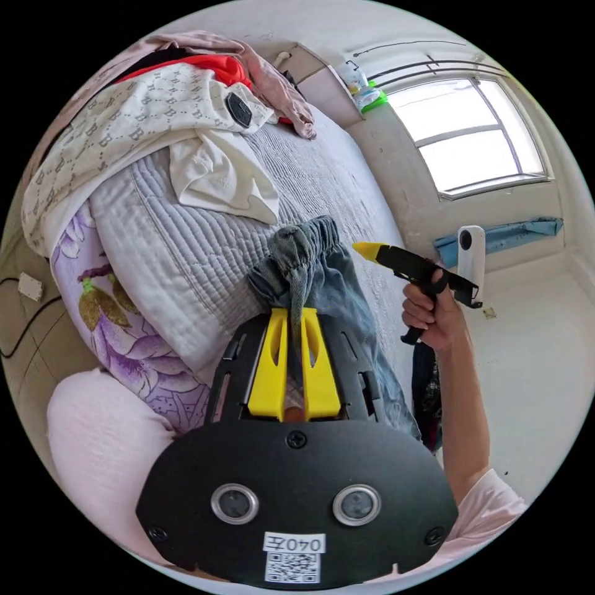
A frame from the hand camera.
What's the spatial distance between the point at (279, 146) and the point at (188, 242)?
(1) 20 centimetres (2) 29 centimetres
(2)

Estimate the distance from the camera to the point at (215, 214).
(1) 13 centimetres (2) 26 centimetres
(1)

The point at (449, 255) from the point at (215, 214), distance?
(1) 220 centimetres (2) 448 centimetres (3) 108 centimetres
(1)

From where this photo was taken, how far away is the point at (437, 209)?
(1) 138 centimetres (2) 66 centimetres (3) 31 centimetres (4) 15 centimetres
(1)

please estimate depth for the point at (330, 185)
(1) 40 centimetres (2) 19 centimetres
(1)

